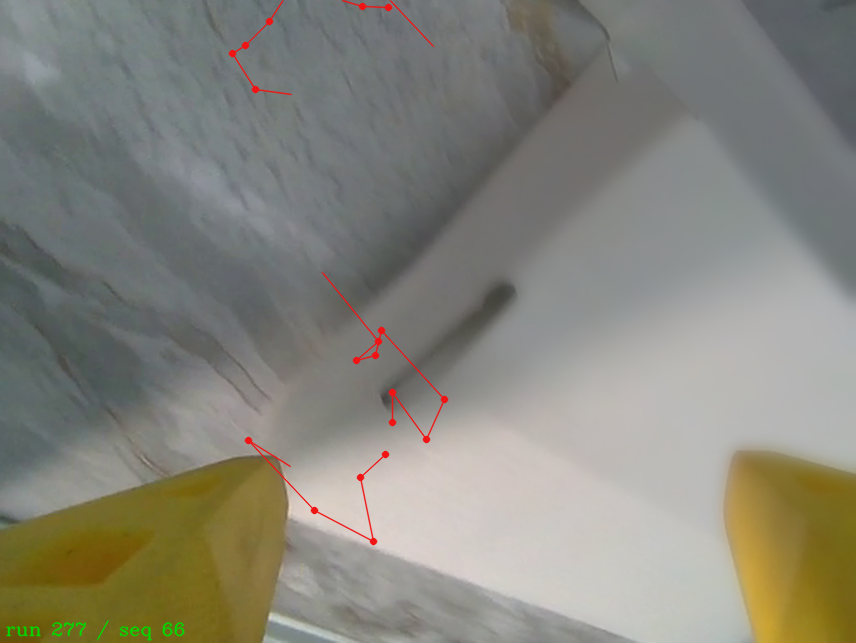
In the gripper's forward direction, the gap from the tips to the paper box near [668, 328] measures 4.7 cm.
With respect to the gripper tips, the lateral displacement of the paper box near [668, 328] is 3.5 cm to the right.
